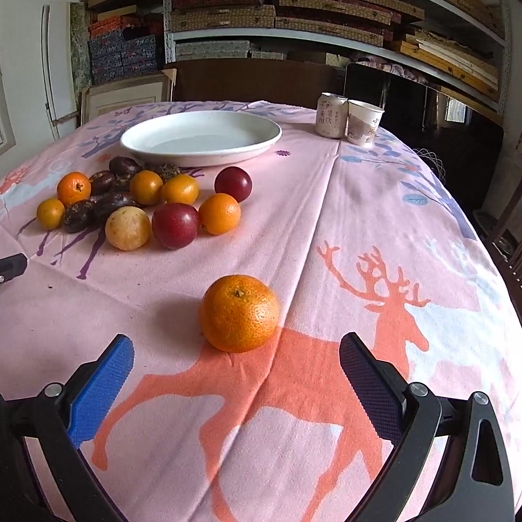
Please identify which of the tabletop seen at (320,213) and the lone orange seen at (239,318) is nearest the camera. The lone orange
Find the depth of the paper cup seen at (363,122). Approx. 38.5 centimetres
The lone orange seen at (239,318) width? Approx. 4.4 centimetres
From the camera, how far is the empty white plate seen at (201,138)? Approx. 40.7 centimetres
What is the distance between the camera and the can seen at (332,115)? Approx. 41.3 centimetres
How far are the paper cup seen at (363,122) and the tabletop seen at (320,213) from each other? Approx. 29.0 centimetres
